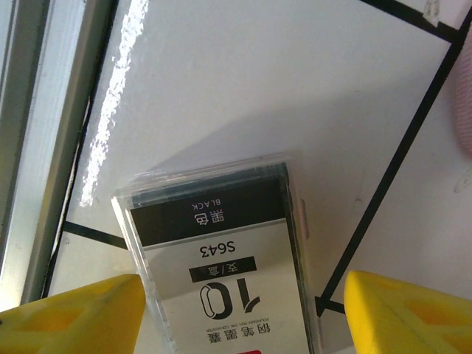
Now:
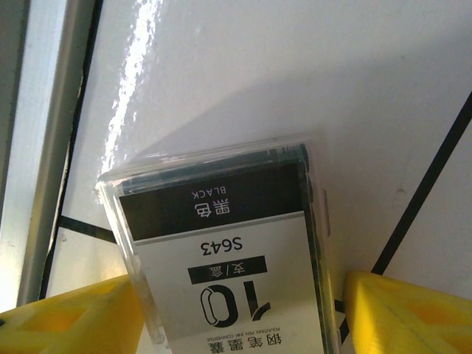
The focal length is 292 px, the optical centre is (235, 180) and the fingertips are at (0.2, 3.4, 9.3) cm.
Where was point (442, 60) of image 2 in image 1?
[387, 95]
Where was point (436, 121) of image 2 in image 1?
[385, 144]
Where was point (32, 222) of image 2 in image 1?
[39, 227]
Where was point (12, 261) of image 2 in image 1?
[18, 262]
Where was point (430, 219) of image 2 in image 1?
[382, 223]
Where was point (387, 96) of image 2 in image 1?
[347, 123]
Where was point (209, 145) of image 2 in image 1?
[206, 163]
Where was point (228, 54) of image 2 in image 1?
[217, 86]
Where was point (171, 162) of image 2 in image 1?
[174, 179]
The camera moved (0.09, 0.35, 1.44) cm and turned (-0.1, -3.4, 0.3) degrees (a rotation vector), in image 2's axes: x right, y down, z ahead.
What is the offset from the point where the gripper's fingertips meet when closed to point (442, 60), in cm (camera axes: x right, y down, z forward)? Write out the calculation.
In image 1: (387, 95)
Lens distortion: small
With the camera's turn undone = (387, 95) rotated by (0.1, 3.4, -0.3) degrees = (409, 91)
Parallax in x = 409 − 442 = -33 px
Pixels from centre = 409 − 235 = 174 px
Depth = (focal length × move right − pixels from centre × move ahead) / parallax = (292 × 0.09 − 174 × 1.44) / (-33) = (26.28 − 250.56) / (-33) = -224.28 / (-33) = 6.8 cm
Right of the camera = (x − centre x) × depth / focal length = (442 − 235) × 6.8 / 292 = 4.8 cm
Down from the camera = (y − centre y) × depth / focal length = (60 − 180) × 6.8 / 292 = -2.8 cm
Offset = (right, down, depth) − fingertips = (4.8, -2.8, 6.8) − (0.2, 3.4, 9.3) = (4.6, -6.2, -2.5) cm
Would the fingertips close on that exact spot? no
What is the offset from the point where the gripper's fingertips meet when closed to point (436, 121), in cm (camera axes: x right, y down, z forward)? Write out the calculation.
In image 1: (385, 144)
Lens distortion: small
With the camera's turn undone = (385, 144) rotated by (0.1, 3.4, -0.3) degrees = (407, 141)
Parallax in x = 407 − 436 = -29 px
Pixels from centre = 407 − 235 = 172 px
Depth = (focal length × move right − pixels from centre × move ahead) / parallax = (292 × 0.09 − 172 × 1.44) / (-29) = (26.28 − 247.68) / (-29) = -221.4 / (-29) = 7.6 cm
Right of the camera = (x − centre x) × depth / focal length = (436 − 235) × 7.6 / 292 = 5.2 cm
Down from the camera = (y − centre y) × depth / focal length = (121 − 180) × 7.6 / 292 = -1.5 cm
Offset = (right, down, depth) − fingertips = (5.2, -1.5, 7.6) − (0.2, 3.4, 9.3) = (5.0, -4.9, -1.7) cm
Would the fingertips close on that exact spot? no
